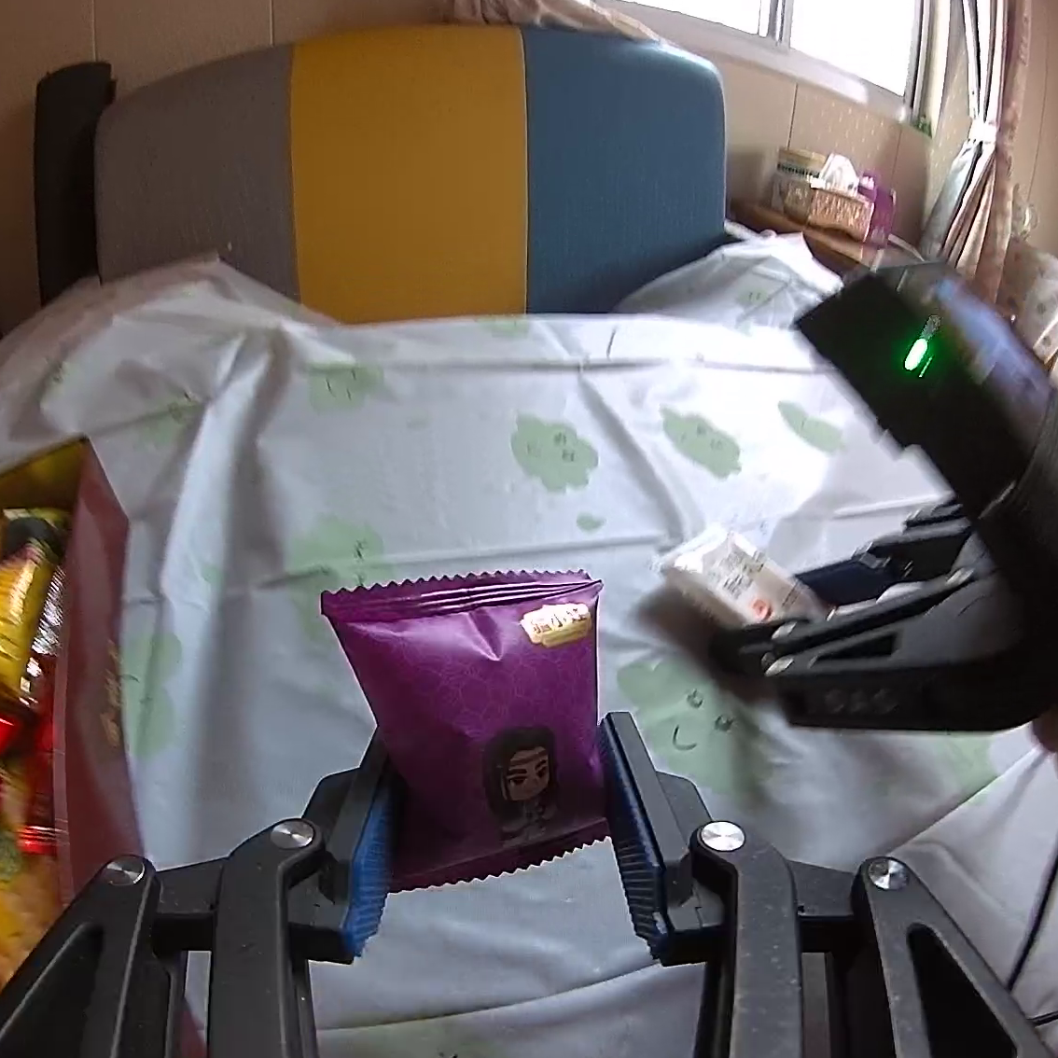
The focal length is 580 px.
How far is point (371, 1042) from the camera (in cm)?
10.9
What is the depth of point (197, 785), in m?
0.160
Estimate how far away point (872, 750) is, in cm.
17.7
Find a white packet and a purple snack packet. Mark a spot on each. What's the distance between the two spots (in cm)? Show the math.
White packet: at (732, 579), depth ≈ 21.5 cm
Purple snack packet: at (477, 696), depth ≈ 9.2 cm
Difference in the image plane ≈ 9.6 cm
Depth difference = 21.5 - 9.2 = 12.3 cm
Straight-line distance = √(difference in the image plane² + depth difference²) = √(9.6² + 12.3²) = 15.6 cm
